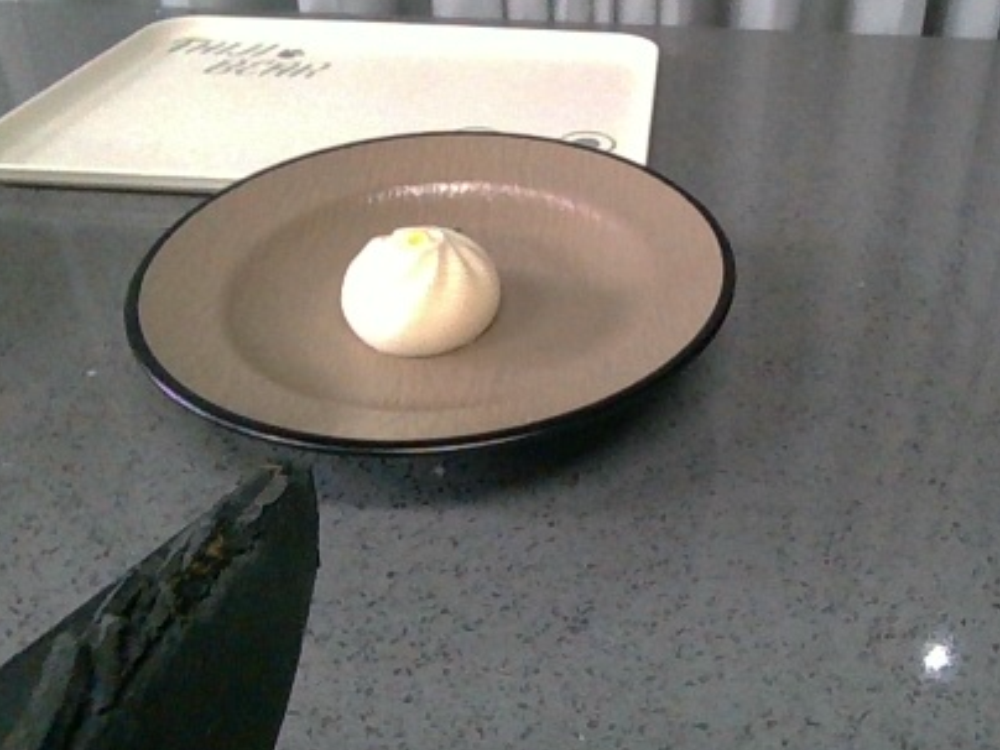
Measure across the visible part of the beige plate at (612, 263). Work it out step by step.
Real span: about 21.1 cm
Opposite edges: (129, 293), (731, 293)
Span in the image = 731 - 129 = 602 px
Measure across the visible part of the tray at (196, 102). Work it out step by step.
Real span: about 37.9 cm
Opposite edges: (23, 103), (652, 103)
Span in the image = 652 - 23 = 629 px
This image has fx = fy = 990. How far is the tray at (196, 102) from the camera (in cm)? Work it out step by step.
Depth = focal length * real span / span in the image = 990 * 37.9 / 629 = 59.7 cm
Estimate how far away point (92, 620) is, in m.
0.074
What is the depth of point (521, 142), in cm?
45.5
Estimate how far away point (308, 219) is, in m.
0.415
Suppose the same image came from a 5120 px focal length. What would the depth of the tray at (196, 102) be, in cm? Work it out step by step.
Depth = focal length * real span / span in the image = 5120 * 37.9 / 629 = 308.5 cm
